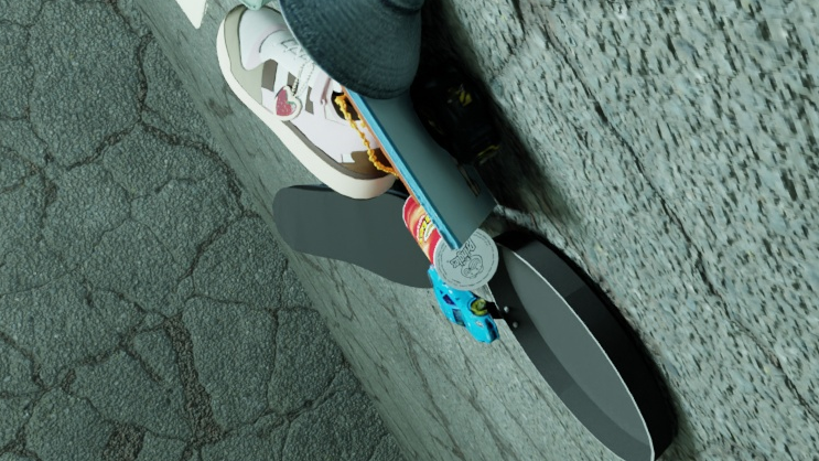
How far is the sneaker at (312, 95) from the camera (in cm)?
107.9
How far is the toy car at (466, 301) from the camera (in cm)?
99.4
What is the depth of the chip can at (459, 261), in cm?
91.0
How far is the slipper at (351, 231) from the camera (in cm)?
116.2
